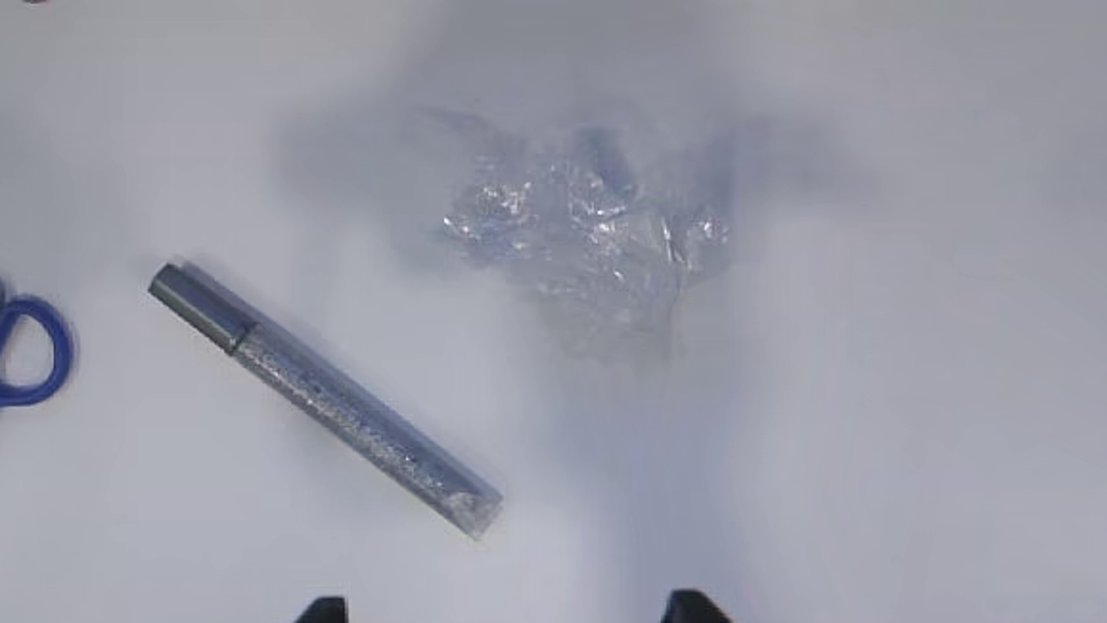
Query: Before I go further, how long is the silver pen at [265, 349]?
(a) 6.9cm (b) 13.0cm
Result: (b) 13.0cm
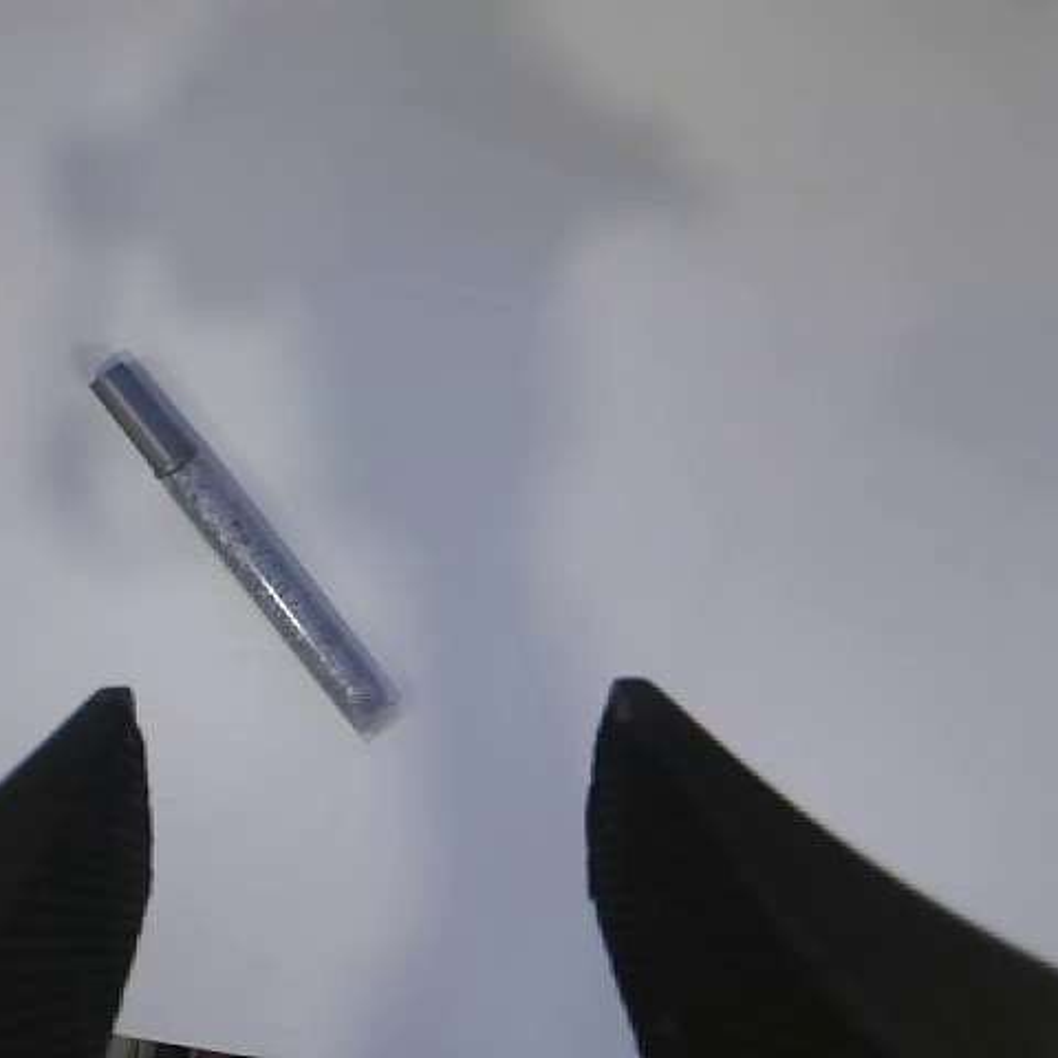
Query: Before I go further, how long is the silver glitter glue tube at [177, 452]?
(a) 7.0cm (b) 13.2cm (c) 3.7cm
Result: (b) 13.2cm
